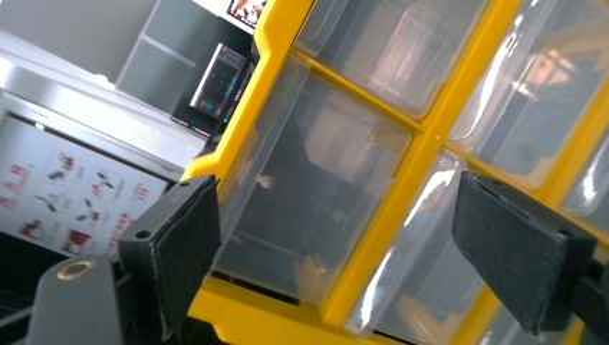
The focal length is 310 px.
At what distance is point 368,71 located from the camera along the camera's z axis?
0.158 meters

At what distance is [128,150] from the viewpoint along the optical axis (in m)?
1.173

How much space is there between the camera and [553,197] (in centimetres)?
19.2

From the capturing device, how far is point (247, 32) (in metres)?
1.372

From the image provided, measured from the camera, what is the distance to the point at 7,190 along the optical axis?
3.734ft

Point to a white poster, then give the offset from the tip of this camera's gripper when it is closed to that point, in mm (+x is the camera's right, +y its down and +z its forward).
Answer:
(55, 190), offset (-945, 59, 1042)

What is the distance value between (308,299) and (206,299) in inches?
2.28

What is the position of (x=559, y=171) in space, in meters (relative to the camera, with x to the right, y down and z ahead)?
(0.157, -0.001, 0.191)

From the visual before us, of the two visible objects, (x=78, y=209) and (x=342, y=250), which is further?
(x=78, y=209)

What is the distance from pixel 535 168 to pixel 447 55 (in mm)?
94

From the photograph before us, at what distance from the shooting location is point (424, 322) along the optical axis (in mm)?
198

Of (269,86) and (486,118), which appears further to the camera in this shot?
(486,118)

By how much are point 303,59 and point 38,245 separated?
144.9 cm

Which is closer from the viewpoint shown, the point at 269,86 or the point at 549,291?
the point at 549,291

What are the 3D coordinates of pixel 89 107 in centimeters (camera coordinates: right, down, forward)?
(-81.1, -24.7, 116.3)

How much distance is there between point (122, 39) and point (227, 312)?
2391 millimetres

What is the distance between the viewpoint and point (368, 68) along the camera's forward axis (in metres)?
0.157

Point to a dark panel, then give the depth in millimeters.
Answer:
[223, 81], 1380 millimeters

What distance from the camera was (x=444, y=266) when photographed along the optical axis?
0.635 feet
